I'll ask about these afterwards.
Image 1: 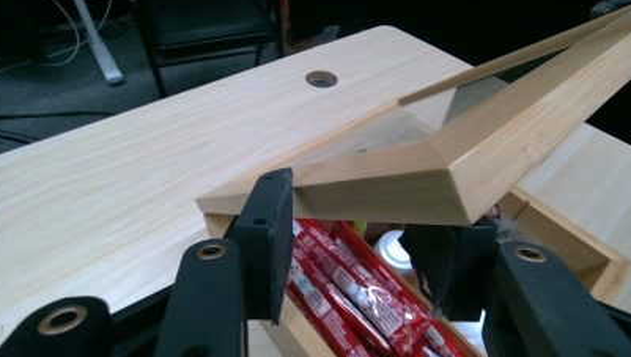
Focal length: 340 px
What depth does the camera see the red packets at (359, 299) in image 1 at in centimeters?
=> ~21.3 centimetres
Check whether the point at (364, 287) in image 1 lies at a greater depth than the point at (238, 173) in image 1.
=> No
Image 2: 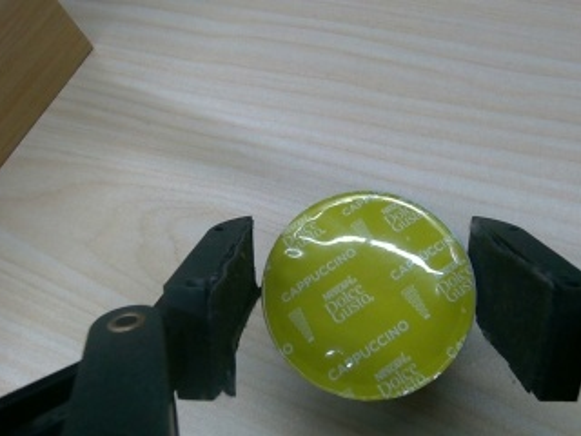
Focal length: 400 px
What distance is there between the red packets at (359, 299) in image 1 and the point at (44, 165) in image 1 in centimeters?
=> ~37.3 centimetres
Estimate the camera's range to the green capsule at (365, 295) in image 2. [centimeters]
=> ~8.0 centimetres
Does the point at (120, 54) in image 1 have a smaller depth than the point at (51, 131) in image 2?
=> No
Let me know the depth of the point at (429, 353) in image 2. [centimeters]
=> ~7.6 centimetres
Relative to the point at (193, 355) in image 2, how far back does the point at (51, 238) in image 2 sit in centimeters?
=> ~9.4 centimetres
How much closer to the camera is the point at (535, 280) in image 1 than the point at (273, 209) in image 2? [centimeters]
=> 9.2 centimetres
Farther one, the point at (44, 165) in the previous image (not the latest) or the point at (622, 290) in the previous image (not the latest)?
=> The point at (44, 165) in the previous image (not the latest)
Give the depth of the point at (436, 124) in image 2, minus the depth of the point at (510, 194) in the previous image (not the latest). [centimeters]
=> -13.6 centimetres
